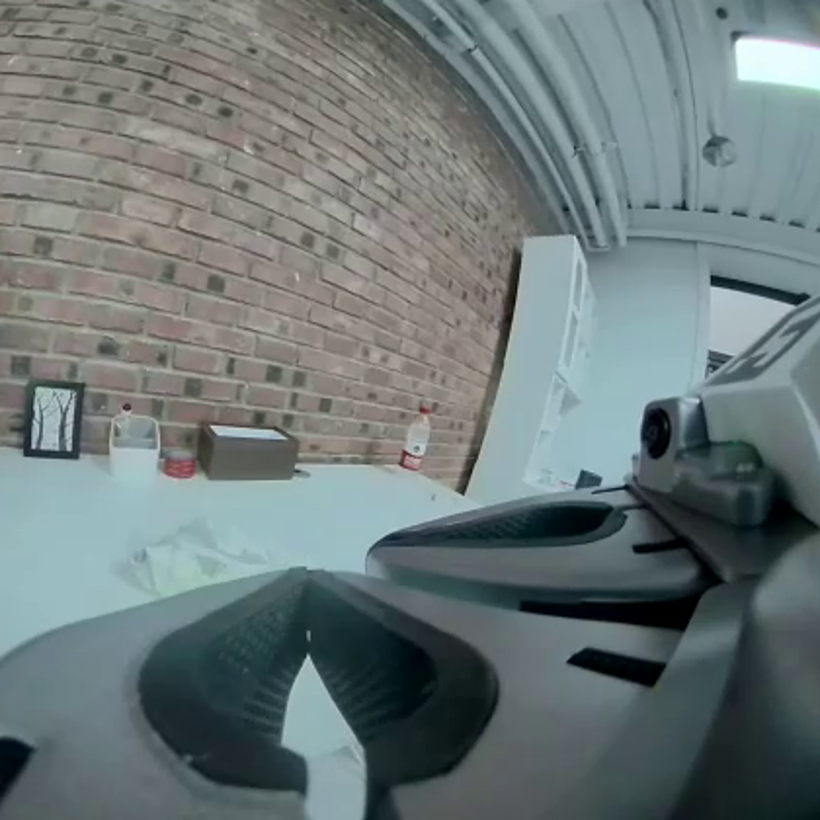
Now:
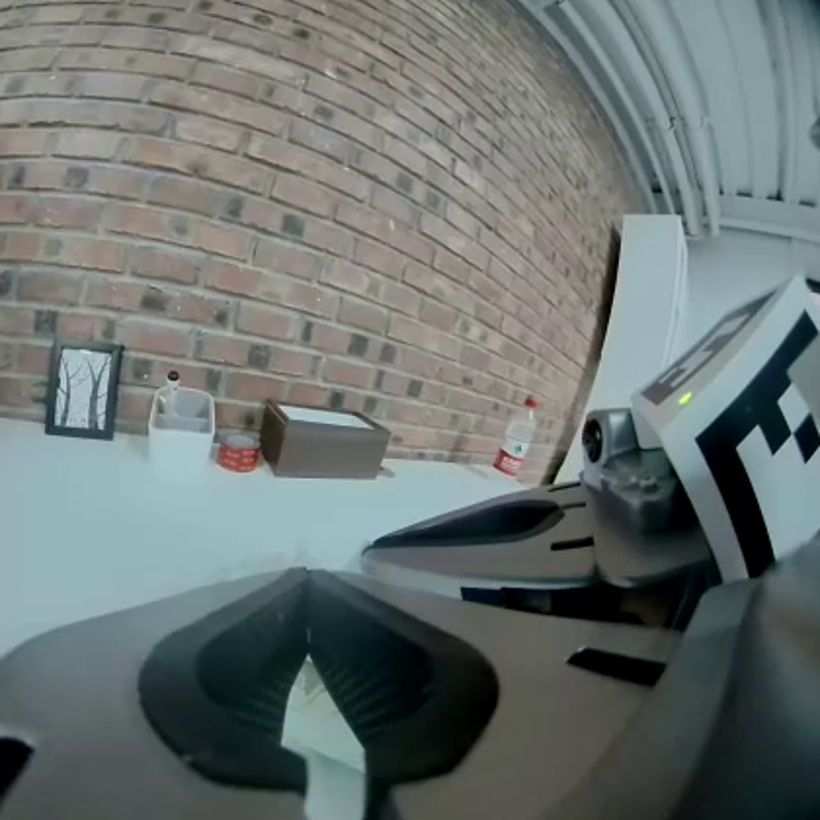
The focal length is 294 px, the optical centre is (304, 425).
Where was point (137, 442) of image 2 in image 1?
[99, 459]
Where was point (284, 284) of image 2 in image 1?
[210, 330]
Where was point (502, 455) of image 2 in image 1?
[405, 455]
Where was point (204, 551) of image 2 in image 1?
[156, 529]
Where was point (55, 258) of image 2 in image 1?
[27, 313]
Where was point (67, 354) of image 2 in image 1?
[39, 391]
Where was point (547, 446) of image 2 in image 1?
[460, 445]
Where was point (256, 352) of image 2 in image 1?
[191, 384]
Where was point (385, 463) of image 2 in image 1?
[300, 467]
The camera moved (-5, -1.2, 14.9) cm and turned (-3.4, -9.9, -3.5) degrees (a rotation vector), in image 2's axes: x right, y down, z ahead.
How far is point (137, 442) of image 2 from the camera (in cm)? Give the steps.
In image 1: (99, 459)
Lens distortion: too large to triangulate
Estimated depth ≈ 44.7 cm
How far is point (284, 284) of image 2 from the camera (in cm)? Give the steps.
In image 1: (210, 330)
Lens distortion: too large to triangulate
Estimated depth ≈ 47.9 cm
